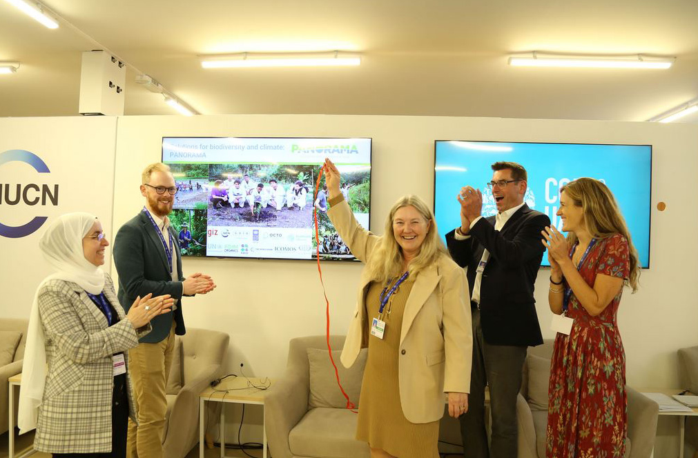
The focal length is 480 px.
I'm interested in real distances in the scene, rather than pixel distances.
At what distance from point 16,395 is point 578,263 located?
4049mm

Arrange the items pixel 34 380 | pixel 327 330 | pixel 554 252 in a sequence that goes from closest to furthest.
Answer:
1. pixel 34 380
2. pixel 554 252
3. pixel 327 330

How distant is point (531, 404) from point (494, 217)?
143cm

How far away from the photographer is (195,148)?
393 cm

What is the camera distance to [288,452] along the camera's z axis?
9.88 ft

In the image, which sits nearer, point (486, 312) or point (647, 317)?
point (486, 312)

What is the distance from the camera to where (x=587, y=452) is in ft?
7.52

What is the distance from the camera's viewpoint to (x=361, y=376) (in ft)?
11.5

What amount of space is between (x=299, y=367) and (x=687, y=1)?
429cm

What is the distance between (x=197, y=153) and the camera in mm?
3921

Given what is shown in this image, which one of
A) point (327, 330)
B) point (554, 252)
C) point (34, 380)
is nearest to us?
point (34, 380)

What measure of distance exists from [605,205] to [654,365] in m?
2.26

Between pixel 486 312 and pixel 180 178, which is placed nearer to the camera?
pixel 486 312

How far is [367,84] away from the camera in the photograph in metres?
6.29

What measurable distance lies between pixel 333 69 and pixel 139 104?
147 inches

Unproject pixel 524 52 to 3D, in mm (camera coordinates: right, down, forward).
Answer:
(1871, -1893, 5118)

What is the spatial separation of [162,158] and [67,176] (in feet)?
3.03

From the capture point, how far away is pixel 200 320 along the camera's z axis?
13.1ft

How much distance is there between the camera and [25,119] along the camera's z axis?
4.12 meters

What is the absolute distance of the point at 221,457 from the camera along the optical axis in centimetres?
366

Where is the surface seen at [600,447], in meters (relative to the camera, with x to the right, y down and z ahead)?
(1.17, 1.02, 2.27)

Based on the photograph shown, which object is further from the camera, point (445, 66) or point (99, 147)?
point (445, 66)

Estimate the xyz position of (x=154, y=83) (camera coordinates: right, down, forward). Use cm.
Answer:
(-257, -193, 618)
